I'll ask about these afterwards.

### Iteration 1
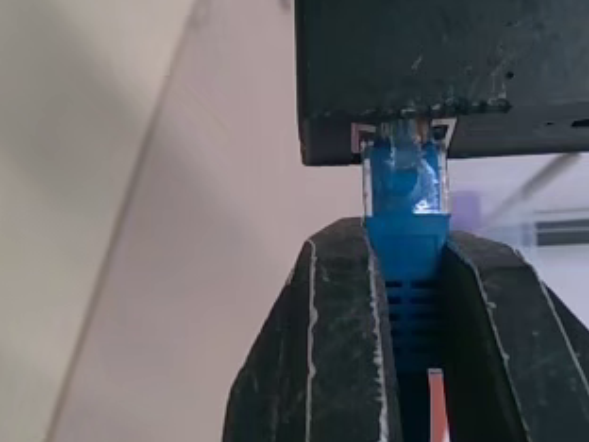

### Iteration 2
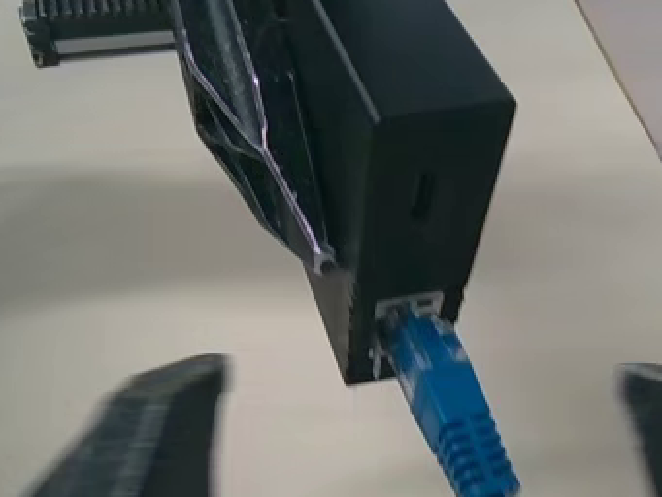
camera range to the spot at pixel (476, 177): 0.108 metres
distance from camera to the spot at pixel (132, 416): 0.077 metres
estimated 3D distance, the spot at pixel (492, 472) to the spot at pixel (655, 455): 0.024 metres
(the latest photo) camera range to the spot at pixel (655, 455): 0.091 metres
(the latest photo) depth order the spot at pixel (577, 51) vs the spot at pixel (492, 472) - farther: The spot at pixel (577, 51)
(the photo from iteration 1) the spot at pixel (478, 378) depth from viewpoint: 0.070 metres
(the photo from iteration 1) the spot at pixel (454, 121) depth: 0.097 metres
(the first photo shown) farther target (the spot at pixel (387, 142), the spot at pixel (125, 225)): The spot at pixel (125, 225)
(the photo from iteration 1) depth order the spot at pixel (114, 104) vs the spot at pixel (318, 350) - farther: The spot at pixel (114, 104)
